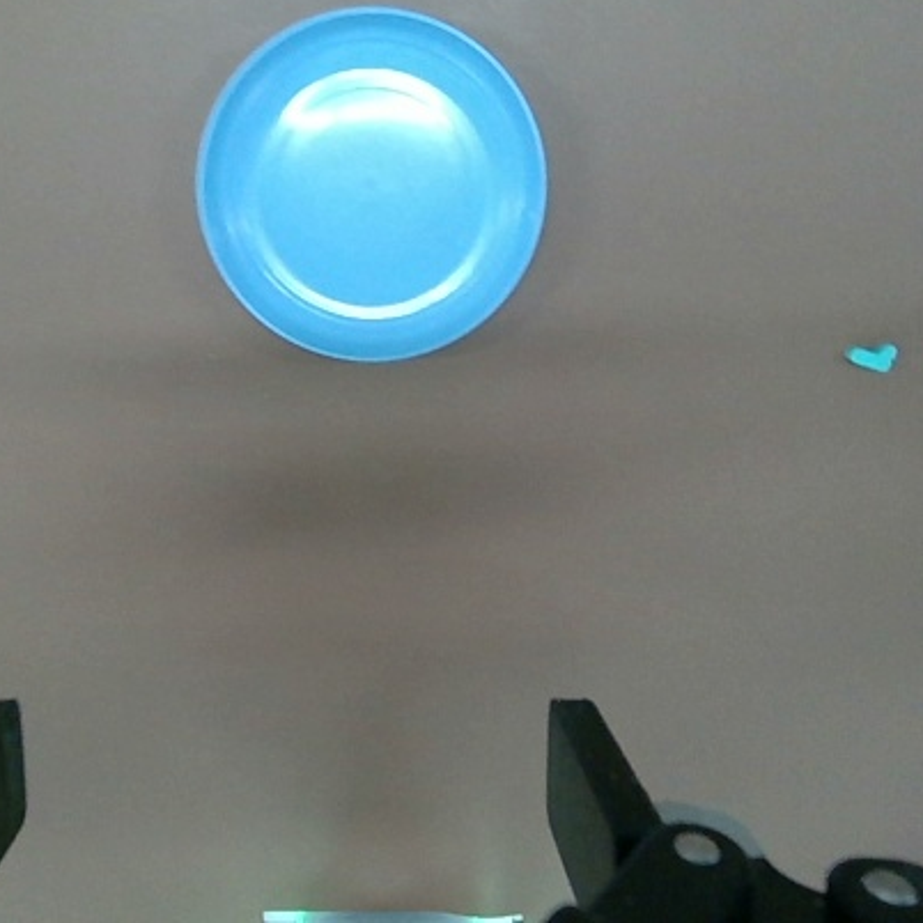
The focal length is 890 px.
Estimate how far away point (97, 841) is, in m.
0.645
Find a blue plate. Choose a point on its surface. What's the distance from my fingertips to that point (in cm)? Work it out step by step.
Where the fingertips would meet: at (288, 718), depth ≈ 16.4 cm
Blue plate: at (370, 184), depth ≈ 52.1 cm
Forward = object depth - fingertip depth = 52.1 - 16.4 = 35.7 cm
Right of the fingertips ≈ 2.6 cm
Down from the fingertips ≈ -17.7 cm
Straight-line distance = √(forward² + right² + down²) = √(35.7² + 2.6² + (-17.7)²) = 39.9 cm
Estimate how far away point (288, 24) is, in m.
0.507
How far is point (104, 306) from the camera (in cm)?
55.0
